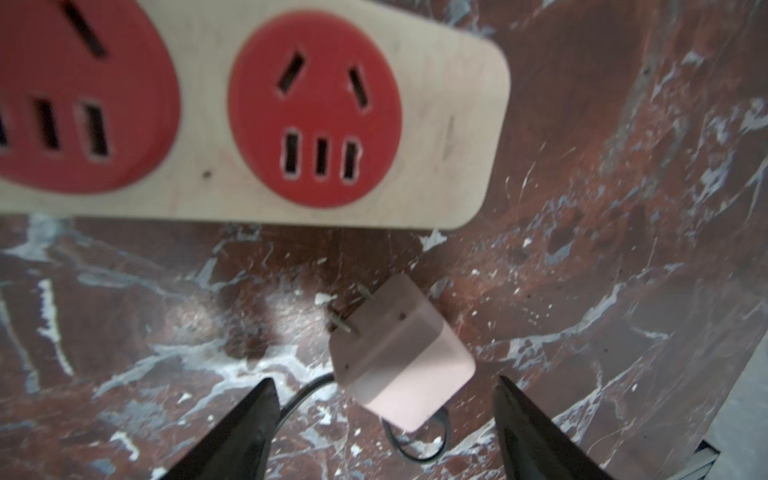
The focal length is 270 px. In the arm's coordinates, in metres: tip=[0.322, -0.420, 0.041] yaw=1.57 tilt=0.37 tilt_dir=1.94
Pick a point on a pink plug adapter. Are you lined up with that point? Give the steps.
Pink plug adapter: pixel (398, 357)
Spot straight below the gripper: (381, 390)
Offset right in the image ≈ 0.006 m
Offset up in the image ≈ 0.011 m
Image right, in the arm's axes = (cos(yaw), sin(yaw)) = (cos(1.57), sin(1.57)) = (0.001, 1.000)
Image up, in the arm's axes = (-sin(yaw), cos(yaw)) = (-1.000, 0.001)
Move = offset right · image right + offset up · image up = 0.006 · (0.001, 1.000) + 0.011 · (-1.000, 0.001) = (-0.011, 0.006) m
New position = tip + move = (0.322, -0.420) + (-0.011, 0.006) = (0.311, -0.414) m
Distance to move = √((-0.011)² + 0.006²) = 0.013 m
Lined up (within 0.02 m)? 0.013 < 0.02, so yes
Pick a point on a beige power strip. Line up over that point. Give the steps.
Beige power strip: pixel (448, 124)
Spot straight below the gripper: (381, 390)
Offset right in the image ≈ 0.016 m
Offset up in the image ≈ 0.082 m
Image right, in the arm's axes = (cos(yaw), sin(yaw)) = (cos(1.57), sin(1.57)) = (0.001, 1.000)
Image up, in the arm's axes = (-sin(yaw), cos(yaw)) = (-1.000, 0.001)
Move = offset right · image right + offset up · image up = 0.016 · (0.001, 1.000) + 0.082 · (-1.000, 0.001) = (-0.082, 0.016) m
New position = tip + move = (0.322, -0.420) + (-0.082, 0.016) = (0.240, -0.404) m
Distance to move = √((-0.082)² + 0.016²) = 0.084 m
Lined up before moving (within 0.02 m)? 0.084 ≥ 0.02, so no
